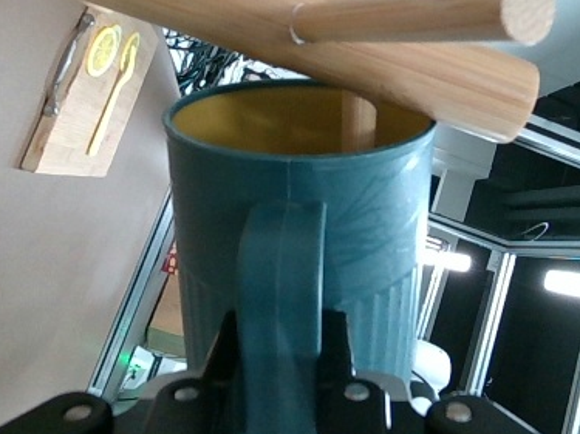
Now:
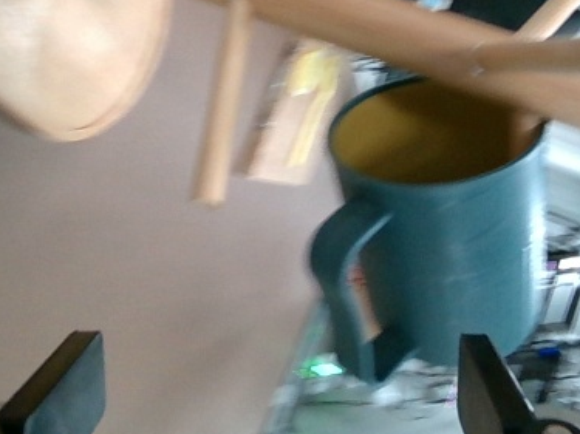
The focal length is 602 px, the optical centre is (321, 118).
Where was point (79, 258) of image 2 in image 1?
out of view
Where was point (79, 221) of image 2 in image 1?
out of view
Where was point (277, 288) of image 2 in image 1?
[76, 287]
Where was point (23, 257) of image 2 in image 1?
out of view
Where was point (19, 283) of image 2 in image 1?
out of view
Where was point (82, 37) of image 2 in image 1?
out of view
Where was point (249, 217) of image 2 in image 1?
[36, 213]
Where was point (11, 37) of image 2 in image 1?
out of view
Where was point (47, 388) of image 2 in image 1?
on the gripper
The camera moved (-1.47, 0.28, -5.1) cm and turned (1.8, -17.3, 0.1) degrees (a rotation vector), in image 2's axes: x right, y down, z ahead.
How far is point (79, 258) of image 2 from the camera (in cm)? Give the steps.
In image 1: out of view, so can't triangulate
Depth by eye ≈ 44.7 cm
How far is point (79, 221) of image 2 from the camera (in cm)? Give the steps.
In image 1: out of view, so can't triangulate
Depth by eye ≈ 42.9 cm
